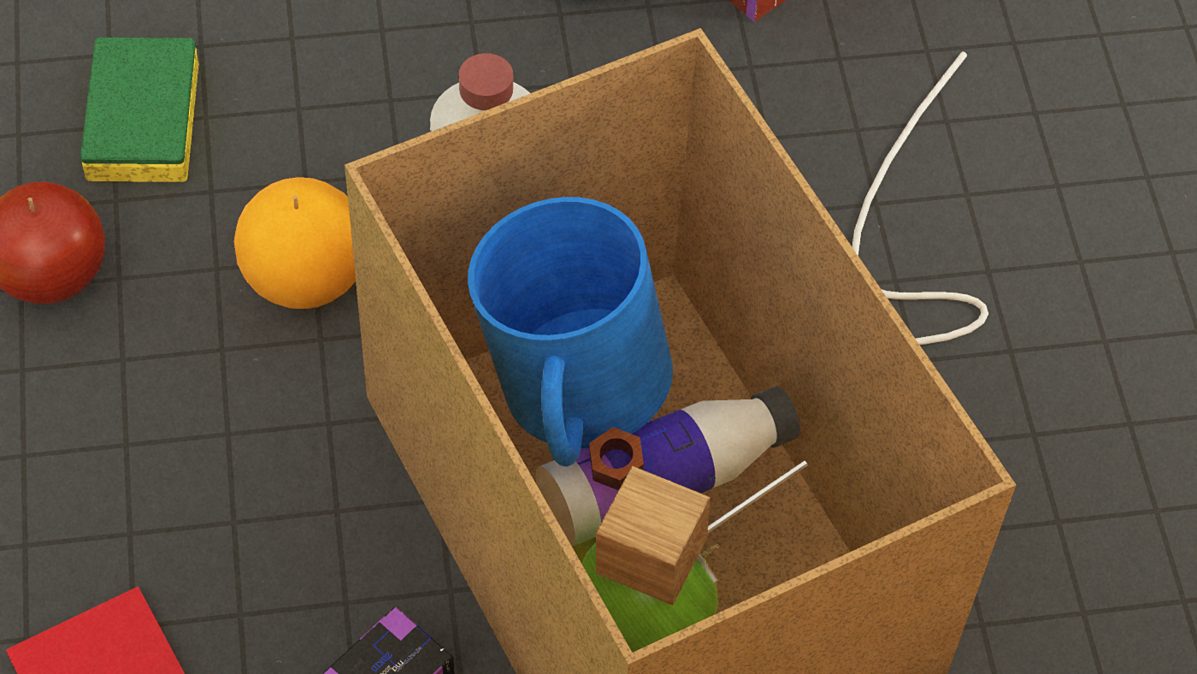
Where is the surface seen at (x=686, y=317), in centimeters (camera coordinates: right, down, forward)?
(5.2, -1.1, 139.2)

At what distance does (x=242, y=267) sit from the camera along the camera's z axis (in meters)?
1.356

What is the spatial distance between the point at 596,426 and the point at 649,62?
188 millimetres

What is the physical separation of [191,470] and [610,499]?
0.265m

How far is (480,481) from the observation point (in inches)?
45.91

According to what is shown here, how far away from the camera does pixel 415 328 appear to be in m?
1.169

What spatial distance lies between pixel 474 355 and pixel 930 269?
0.278 m

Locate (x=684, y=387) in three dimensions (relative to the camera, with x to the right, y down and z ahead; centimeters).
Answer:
(4.9, 2.9, 136.6)

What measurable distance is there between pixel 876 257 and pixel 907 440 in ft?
0.874

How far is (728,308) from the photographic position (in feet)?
4.404

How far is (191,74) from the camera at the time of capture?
4.760ft

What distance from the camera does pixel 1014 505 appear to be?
1.334 meters

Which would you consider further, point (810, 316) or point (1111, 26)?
point (1111, 26)

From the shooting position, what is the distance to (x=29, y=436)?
1.338m

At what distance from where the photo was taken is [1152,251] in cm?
143.1

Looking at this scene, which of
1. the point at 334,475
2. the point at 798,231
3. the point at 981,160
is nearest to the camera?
the point at 798,231

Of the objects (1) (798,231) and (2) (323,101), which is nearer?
(1) (798,231)

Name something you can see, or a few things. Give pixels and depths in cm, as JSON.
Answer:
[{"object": "mug", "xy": [564, 292], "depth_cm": 125.4}, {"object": "cube", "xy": [651, 535], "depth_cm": 113.3}]
